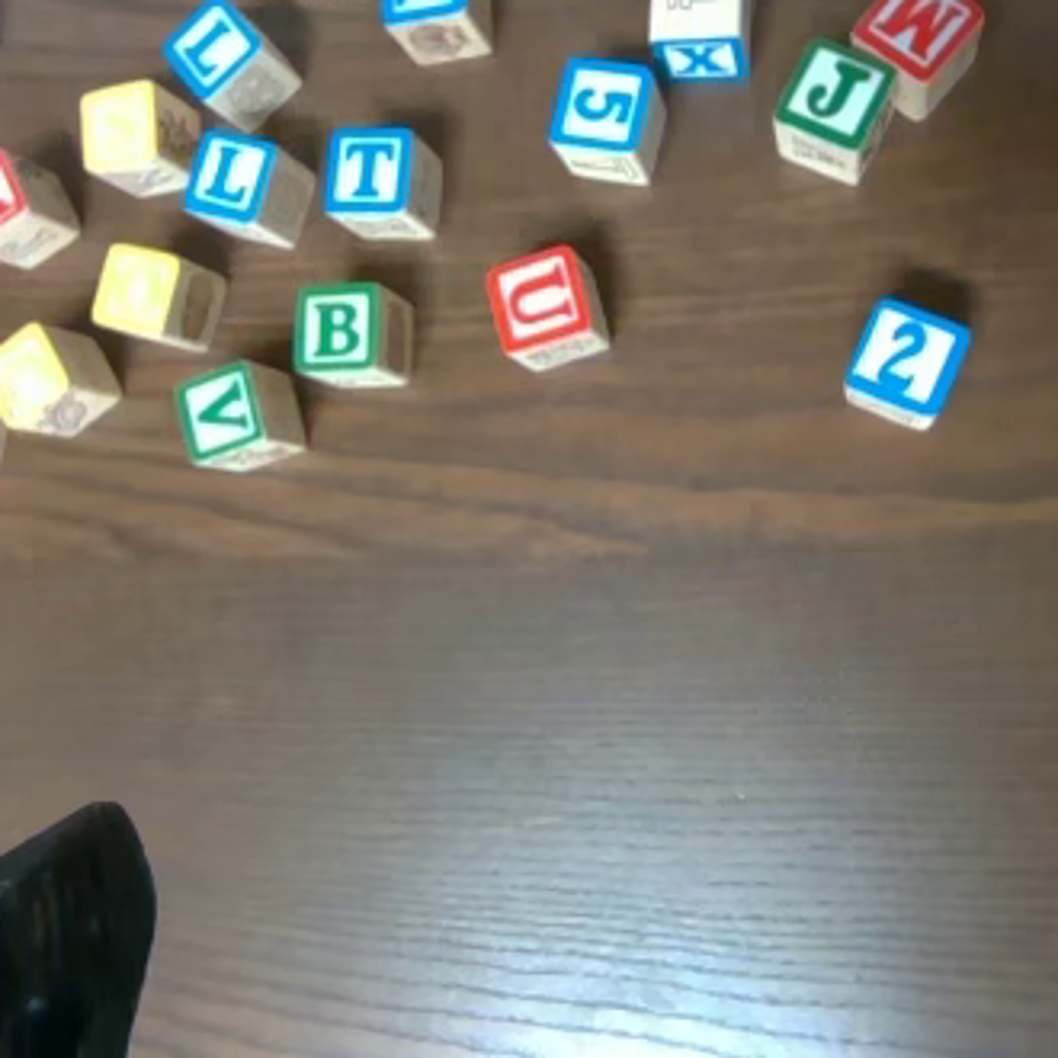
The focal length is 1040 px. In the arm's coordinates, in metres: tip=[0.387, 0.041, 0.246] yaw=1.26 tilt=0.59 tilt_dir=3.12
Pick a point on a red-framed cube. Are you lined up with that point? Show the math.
Red-framed cube: pixel (543, 302)
Going straight down, the gripper lands at: (786, 686)
Offset right in the image ~ -0.075 m
Offset up in the image ~ 0.123 m
Image right, in the arm's axes = (cos(yaw), sin(yaw)) = (cos(1.26), sin(1.26)) = (0.306, 0.952)
Image up, in the arm's axes = (-sin(yaw), cos(yaw)) = (-0.952, 0.306)
Move = offset right * image right + offset up * image up = -0.075 * (0.306, 0.952) + 0.123 * (-0.952, 0.306) = (-0.140, -0.034) m
New position = tip + move = (0.387, 0.041) + (-0.140, -0.034) = (0.247, 0.007) m
Distance to move = sqrt((-0.140)**2 + (-0.034)**2) = 0.144 m
Lined up (within 0.02 m)? 0.144 >= 0.02, so no
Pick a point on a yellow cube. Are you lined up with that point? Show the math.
Yellow cube: pixel (46, 373)
Going straight down, the gripper lands at: (786, 686)
Offset right in the image ~ -0.261 m
Offset up in the image ~ 0.107 m
Image right, in the arm's axes = (cos(yaw), sin(yaw)) = (cos(1.26), sin(1.26)) = (0.306, 0.952)
Image up, in the arm's axes = (-sin(yaw), cos(yaw)) = (-0.952, 0.306)
Move = offset right * image right + offset up * image up = -0.261 * (0.306, 0.952) + 0.107 * (-0.952, 0.306) = (-0.182, -0.216) m
New position = tip + move = (0.387, 0.041) + (-0.182, -0.216) = (0.205, -0.175) m
Distance to move = sqrt((-0.182)**2 + (-0.216)**2) = 0.282 m
Lined up (within 0.02 m)? 0.282 >= 0.02, so no
